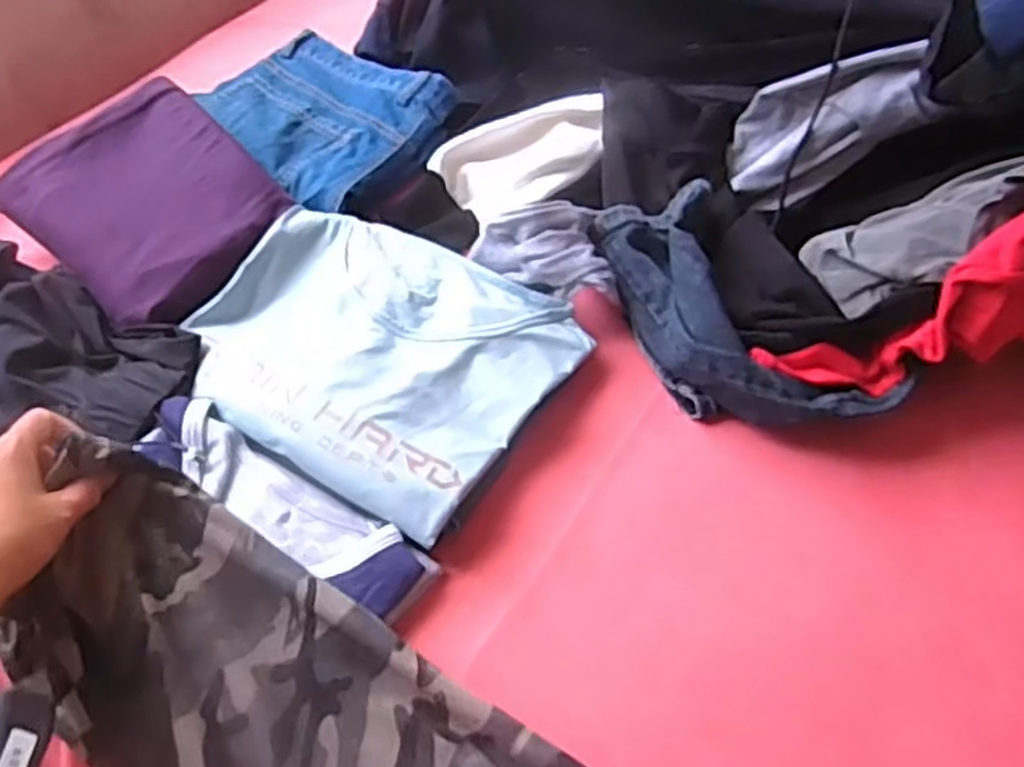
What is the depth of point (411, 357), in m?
0.68
